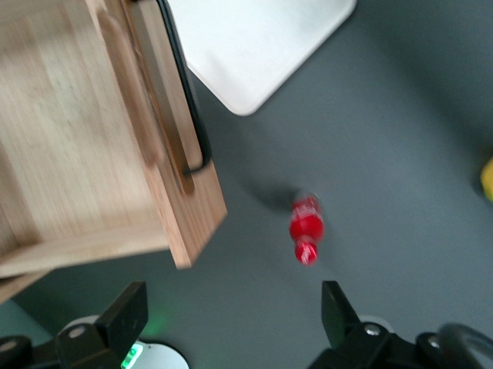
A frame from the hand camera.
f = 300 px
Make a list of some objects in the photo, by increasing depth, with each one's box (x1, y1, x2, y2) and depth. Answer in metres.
- wooden drawer box: [0, 0, 226, 300]; 0.355 m
- red soda bottle: [290, 192, 324, 265]; 0.410 m
- white board: [168, 0, 356, 115]; 0.498 m

